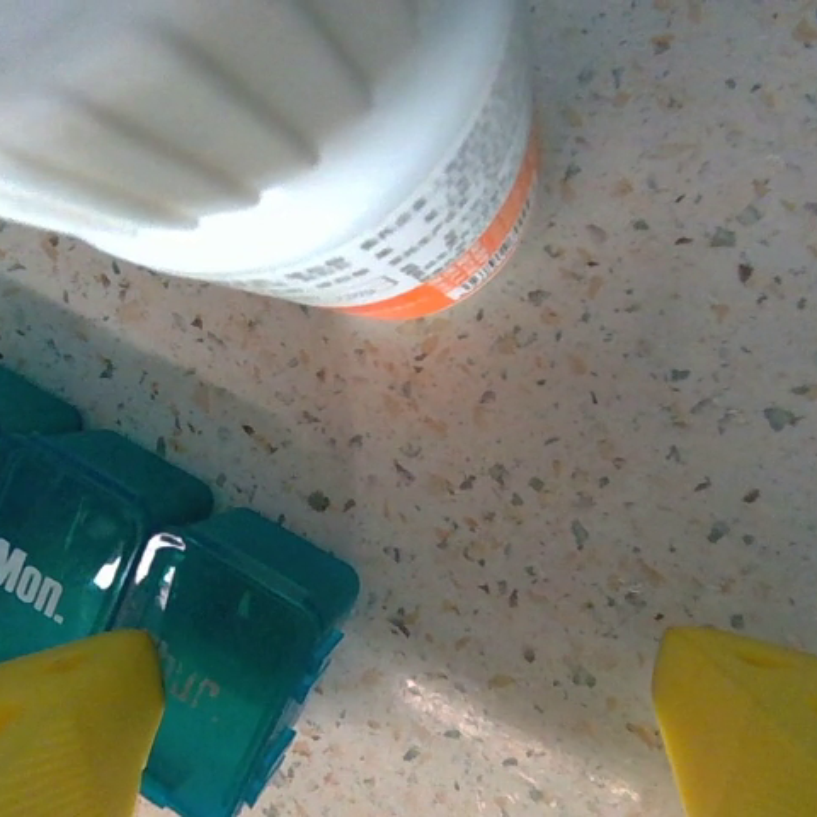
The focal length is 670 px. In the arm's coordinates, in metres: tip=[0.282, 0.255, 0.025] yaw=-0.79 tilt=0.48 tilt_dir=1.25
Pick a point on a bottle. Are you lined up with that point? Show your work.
Bottle: pixel (331, 154)
Spot straight below the gripper: (427, 625)
Offset right in the image: about 0.008 m (as if seen from straight overhead; perspective puts the point's pixel left of the landing spot)
Offset up in the image: about 0.052 m
Image right, in the arm's axes = (cos(yaw), sin(yaw)) = (cos(-0.79), sin(-0.79)) = (0.704, -0.710)
Image up, in the arm's axes = (-sin(yaw), cos(yaw)) = (0.710, 0.704)
Move = offset right * image right + offset up * image up = 0.008 * (0.704, -0.710) + 0.052 * (0.710, 0.704) = (0.043, 0.031) m
New position = tip + move = (0.282, 0.255) + (0.043, 0.031) = (0.325, 0.286) m
Distance to move = sqrt(0.043^2 + 0.031^2) = 0.053 m
Lined up (within 0.02 m)? 0.053 >= 0.02, so no
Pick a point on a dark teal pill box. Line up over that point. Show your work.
Dark teal pill box: pixel (65, 509)
Spot straight below the gripper: (427, 625)
Offset right in the image: about -0.051 m
Offset up in the image: about 0.021 m
Image right, in the arm's axes = (cos(yaw), sin(yaw)) = (cos(-0.79), sin(-0.79)) = (0.704, -0.710)
Image up, in the arm's axes = (-sin(yaw), cos(yaw)) = (0.710, 0.704)
Move = offset right * image right + offset up * image up = -0.051 * (0.704, -0.710) + 0.021 * (0.710, 0.704) = (-0.021, 0.051) m
New position = tip + move = (0.282, 0.255) + (-0.021, 0.051) = (0.261, 0.306) m
Distance to move = sqrt((-0.021)^2 + 0.051^2) = 0.055 m
Lined up before the move (within 0.02 m)? 0.055 >= 0.02, so no
